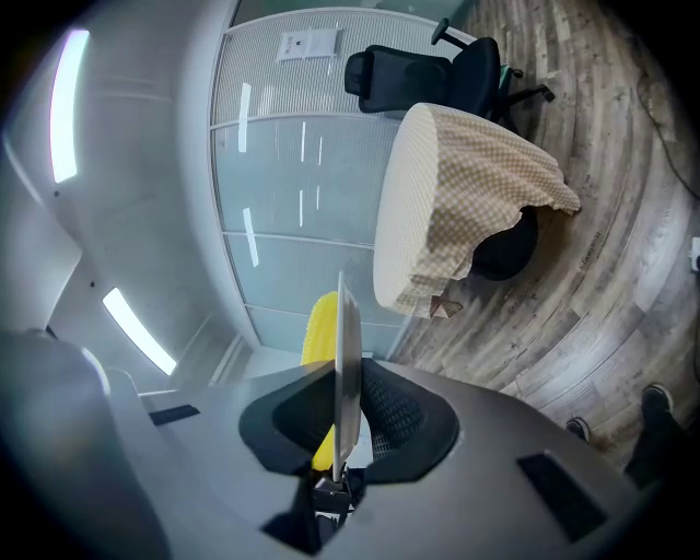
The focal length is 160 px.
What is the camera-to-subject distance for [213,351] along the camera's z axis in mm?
2557

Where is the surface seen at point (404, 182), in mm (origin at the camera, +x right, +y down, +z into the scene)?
(209, -384, 582)

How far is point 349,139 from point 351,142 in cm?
3.1

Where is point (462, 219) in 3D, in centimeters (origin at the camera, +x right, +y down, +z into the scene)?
(27.3, -14.8, 35.0)

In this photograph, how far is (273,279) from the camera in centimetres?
184.1

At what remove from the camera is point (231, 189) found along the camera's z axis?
49.61 inches

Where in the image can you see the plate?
(342, 362)

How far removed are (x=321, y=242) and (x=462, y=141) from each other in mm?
1364

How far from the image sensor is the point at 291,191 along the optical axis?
1.286 m

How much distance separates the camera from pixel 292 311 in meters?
2.130

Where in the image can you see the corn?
(317, 328)

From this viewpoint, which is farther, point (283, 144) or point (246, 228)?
point (246, 228)

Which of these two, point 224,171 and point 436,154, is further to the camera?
point 224,171

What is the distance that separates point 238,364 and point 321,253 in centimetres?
284.2

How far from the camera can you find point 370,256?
1.600 m

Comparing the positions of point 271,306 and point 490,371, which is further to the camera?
point 271,306

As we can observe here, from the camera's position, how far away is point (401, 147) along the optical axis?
2.109 feet

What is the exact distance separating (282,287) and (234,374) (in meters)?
2.297

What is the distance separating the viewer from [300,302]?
2.027 metres
